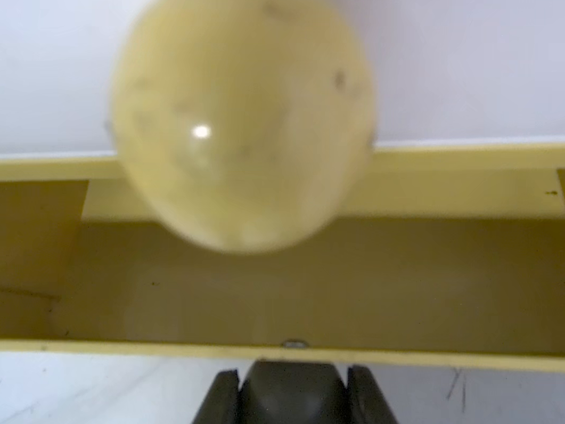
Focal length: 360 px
1. How far off is the point at (541, 184) from whoever took this picture?
134 mm
2. ok so the point at (205, 326) and the point at (317, 383), which one is further away from the camera in this shot
the point at (205, 326)
3. Estimate depth: the point at (240, 314).
139 mm
4. How far is the point at (491, 124) from where the picture was taken?
61 mm
5. So is the point at (508, 194) further from the camera than 90 mm, would you say?
yep
6. What's the distance from my viewpoint to the point at (388, 241)?
137 mm
